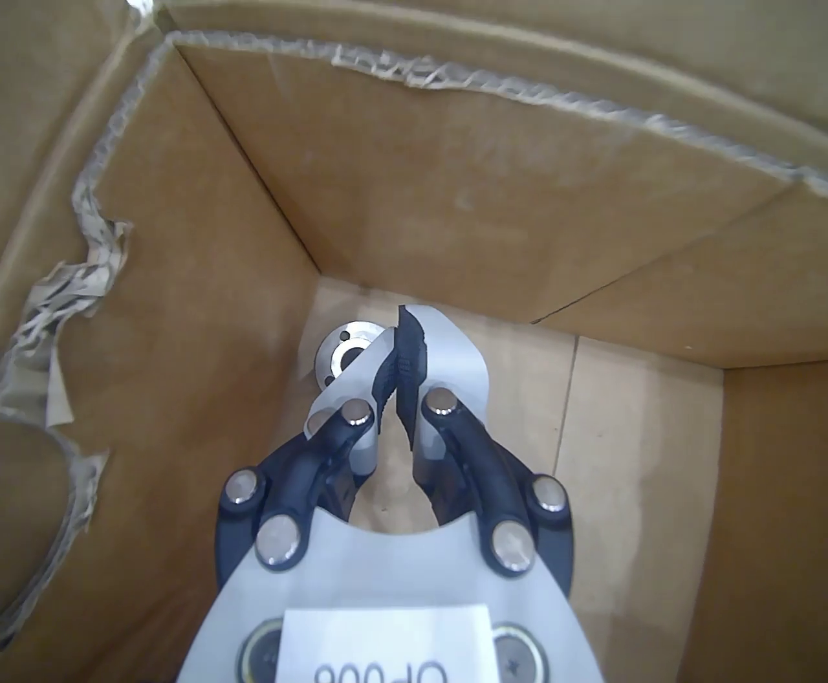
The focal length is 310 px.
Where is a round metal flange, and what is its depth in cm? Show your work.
Position in the image: (349, 340)
Edge pixels: (315, 373), (367, 321)
Span in pixels = √((367 − 315)² + (373 − 321)²) = 74 px
Physical span ≈ 4.7 cm
Depth = focal length × physical span / span in pixels = 310 × 4.7 / 74 = 19.7 cm
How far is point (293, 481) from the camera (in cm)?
6.9
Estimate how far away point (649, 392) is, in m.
0.199
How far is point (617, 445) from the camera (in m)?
0.193
